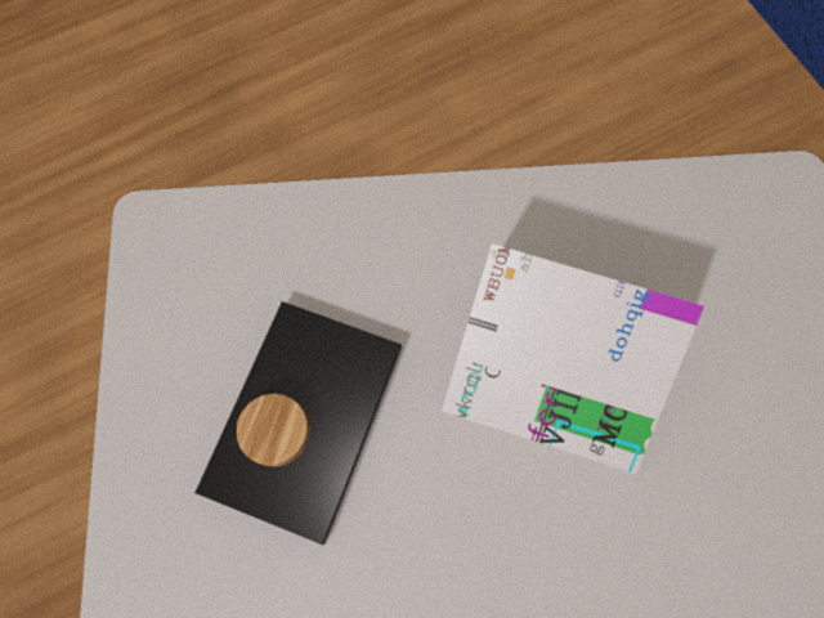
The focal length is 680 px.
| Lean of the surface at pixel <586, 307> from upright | 56° |
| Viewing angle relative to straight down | 18° |
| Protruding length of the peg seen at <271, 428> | 0.01 m |
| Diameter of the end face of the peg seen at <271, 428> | 0.03 m |
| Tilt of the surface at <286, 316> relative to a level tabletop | 0° |
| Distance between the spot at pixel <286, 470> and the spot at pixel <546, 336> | 0.12 m |
